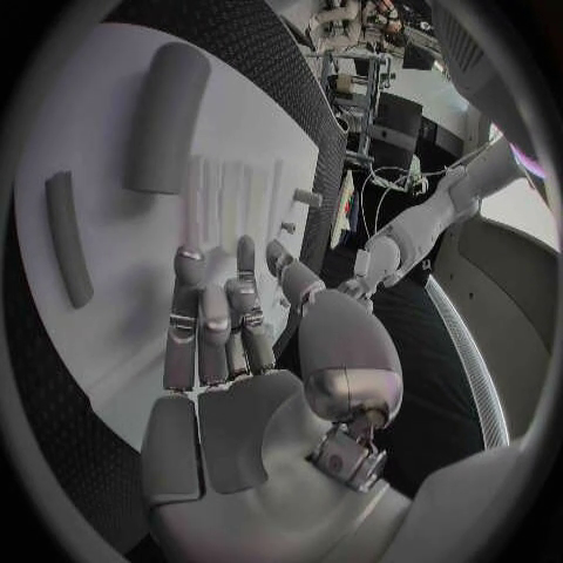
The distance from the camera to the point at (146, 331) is 9.2 cm.
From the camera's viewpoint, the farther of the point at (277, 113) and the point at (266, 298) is the point at (266, 298).
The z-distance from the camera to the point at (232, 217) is 14.1 cm.
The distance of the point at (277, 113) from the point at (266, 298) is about 21.8 cm.
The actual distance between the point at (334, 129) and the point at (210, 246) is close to 41.7 cm.
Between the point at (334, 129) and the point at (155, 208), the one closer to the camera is the point at (155, 208).
